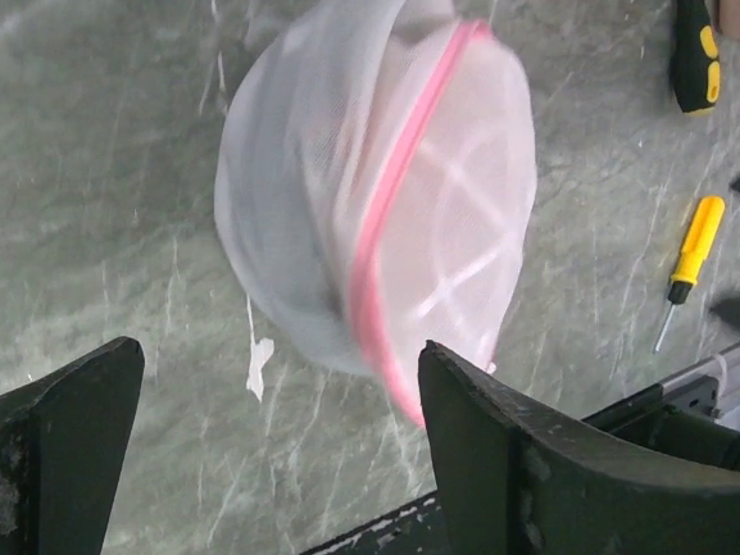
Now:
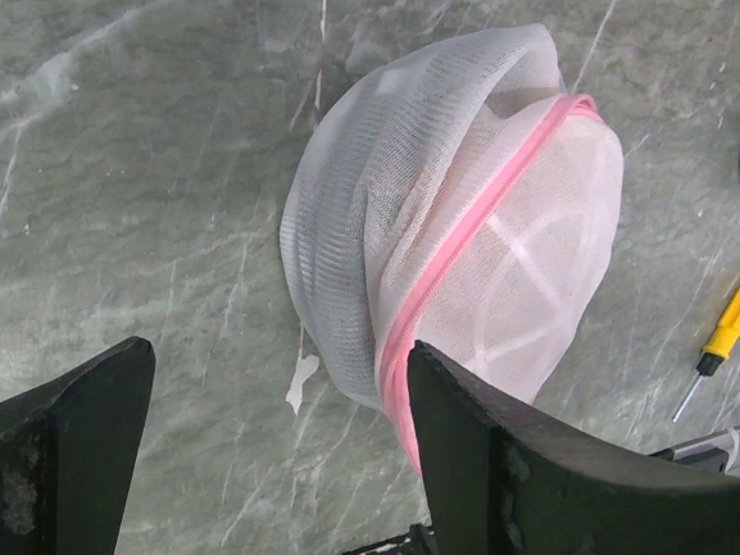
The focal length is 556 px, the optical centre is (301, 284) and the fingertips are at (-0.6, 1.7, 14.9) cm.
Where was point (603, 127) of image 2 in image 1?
[504, 49]
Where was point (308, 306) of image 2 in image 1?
[258, 279]
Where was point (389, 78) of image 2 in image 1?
[293, 38]
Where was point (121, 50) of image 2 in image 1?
[8, 59]
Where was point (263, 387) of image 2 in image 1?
[220, 378]
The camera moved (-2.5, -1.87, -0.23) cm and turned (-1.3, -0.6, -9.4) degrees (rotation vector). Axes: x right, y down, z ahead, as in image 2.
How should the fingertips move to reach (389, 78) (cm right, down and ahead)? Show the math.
Match in image 1: (293, 38)
Lens distortion: small
Without the rotation = (293, 38) rotated by (1.3, 0.6, 9.4) degrees = (340, 25)
Shift in y = 25 − 78 = -53 px
Pixels from centre = 25 − 284 = -259 px
Depth = (focal length × move down − pixels from centre × move ahead) / shift = (556 × (-1.87) − (-259) × (-0.23)) / (-53) = (-1039.72 − 59.57) / (-53) = -1099.29 / (-53) = 20.7 cm
Right of the camera = (x − centre x) × depth / focal length = (389 − 301) × 20.7 / 556 = 3.3 cm
Down from the camera = (y − centre y) × depth / focal length = (78 − 284) × 20.7 / 556 = -7.7 cm
Offset = (right, down, depth) − fingertips = (3.3, -7.7, 20.7) − (-0.6, 1.7, 14.9) = (3.9, -9.4, 5.8) cm
Would the fingertips close on that exact spot? no
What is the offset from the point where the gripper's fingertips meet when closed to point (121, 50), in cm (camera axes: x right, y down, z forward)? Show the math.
Match in image 1: (8, 59)
Lens distortion: small
Without the rotation = (8, 59) rotated by (1.3, 0.6, 9.4) degrees = (54, 1)
Shift in x = 54 − 121 = -67 px
Pixels from centre = 54 − 301 = -247 px
Depth = (focal length × move right − pixels from centre × move ahead) / shift = (556 × (-2.5) − (-247) × (-0.23)) / (-67) = (-1390 − 56.81) / (-67) = -1446.81 / (-67) = 21.6 cm
Right of the camera ≈ -7.1 cm
Down from the camera ≈ -9.2 cm
Offset = (right, down, depth) − fingertips = (-7.1, -9.2, 21.6) − (-0.6, 1.7, 14.9) = (-6.5, -10.9, 6.7) cm
Would the fingertips close on that exact spot? no
